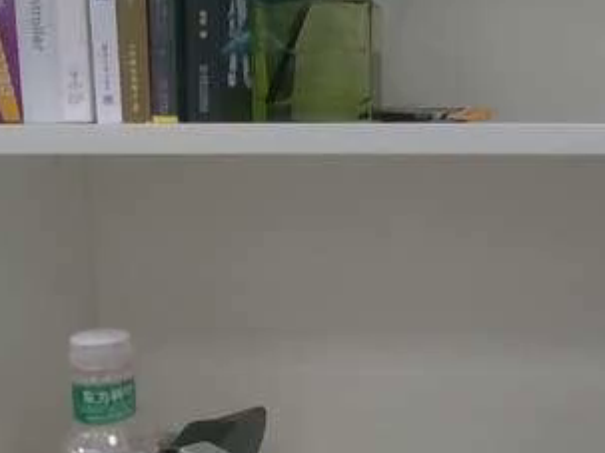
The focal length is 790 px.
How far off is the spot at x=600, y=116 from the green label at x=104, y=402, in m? 0.462
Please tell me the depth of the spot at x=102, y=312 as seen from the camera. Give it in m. 0.777
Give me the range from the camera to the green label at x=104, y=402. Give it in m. 0.549
